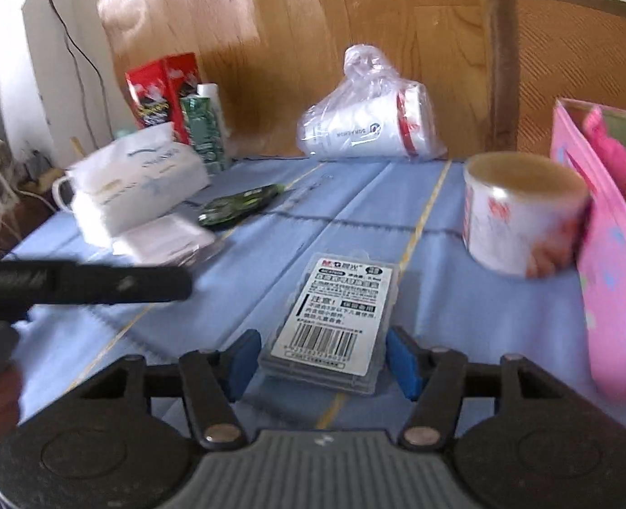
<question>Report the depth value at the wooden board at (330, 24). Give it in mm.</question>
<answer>387 mm, roughly.</answer>
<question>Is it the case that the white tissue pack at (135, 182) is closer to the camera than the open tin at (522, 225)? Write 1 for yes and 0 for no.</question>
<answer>0</answer>
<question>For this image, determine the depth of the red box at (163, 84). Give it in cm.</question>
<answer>40.6 cm, roughly.</answer>
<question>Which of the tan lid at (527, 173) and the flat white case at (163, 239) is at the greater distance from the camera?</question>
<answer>The flat white case lies farther out.</answer>
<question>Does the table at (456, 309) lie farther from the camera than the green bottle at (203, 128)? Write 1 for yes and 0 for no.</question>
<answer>0</answer>
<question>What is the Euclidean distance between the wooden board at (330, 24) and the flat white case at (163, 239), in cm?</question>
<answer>Approximately 35.6 cm.</answer>
